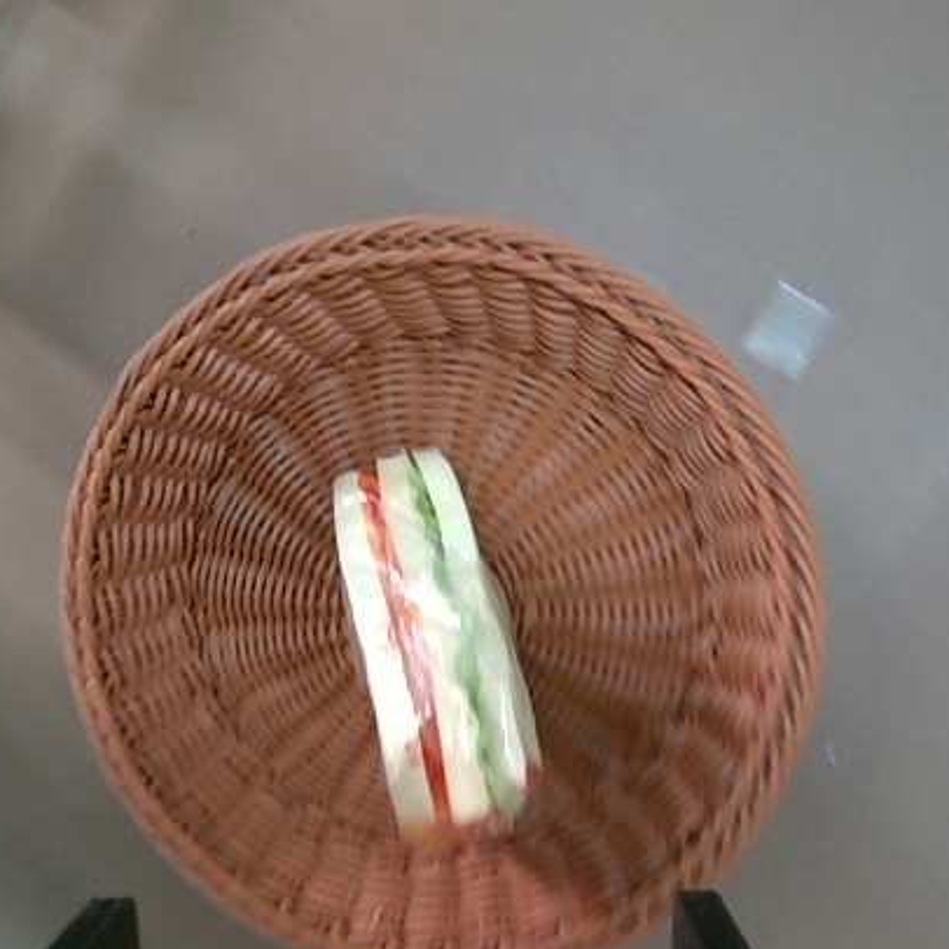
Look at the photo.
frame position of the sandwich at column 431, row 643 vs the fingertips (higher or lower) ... higher
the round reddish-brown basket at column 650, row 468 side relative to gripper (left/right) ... right
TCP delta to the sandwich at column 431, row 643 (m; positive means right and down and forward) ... (0.001, -0.005, 0.146)
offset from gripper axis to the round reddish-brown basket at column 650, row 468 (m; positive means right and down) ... (0.088, -0.060)
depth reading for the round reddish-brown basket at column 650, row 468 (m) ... 0.369
